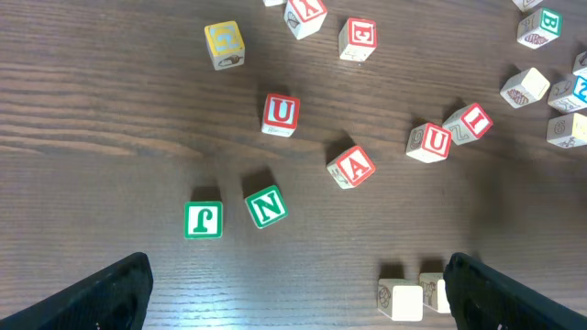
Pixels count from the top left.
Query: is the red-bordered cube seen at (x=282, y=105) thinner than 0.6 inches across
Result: nope
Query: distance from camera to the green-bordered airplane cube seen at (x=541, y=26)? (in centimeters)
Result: 35.2 centimeters
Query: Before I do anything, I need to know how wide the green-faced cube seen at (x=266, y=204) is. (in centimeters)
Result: 3.0 centimeters
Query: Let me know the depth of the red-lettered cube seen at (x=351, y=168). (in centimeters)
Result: 27.7 centimeters
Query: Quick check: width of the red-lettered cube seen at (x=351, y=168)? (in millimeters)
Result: 37 millimeters
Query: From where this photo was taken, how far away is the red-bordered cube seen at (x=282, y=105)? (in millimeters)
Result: 272 millimeters
